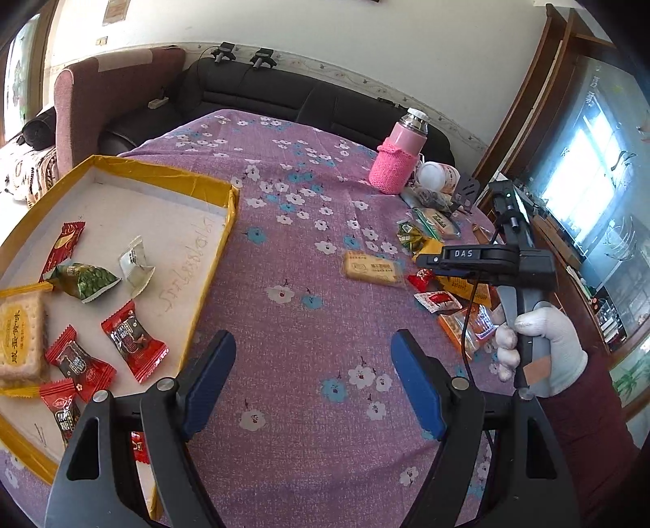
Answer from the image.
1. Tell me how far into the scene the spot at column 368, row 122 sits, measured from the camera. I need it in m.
The spot at column 368, row 122 sits about 1.309 meters away.
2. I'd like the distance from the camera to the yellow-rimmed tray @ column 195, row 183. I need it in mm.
257 millimeters from the camera.
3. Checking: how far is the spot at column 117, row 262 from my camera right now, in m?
0.185 meters, roughly.
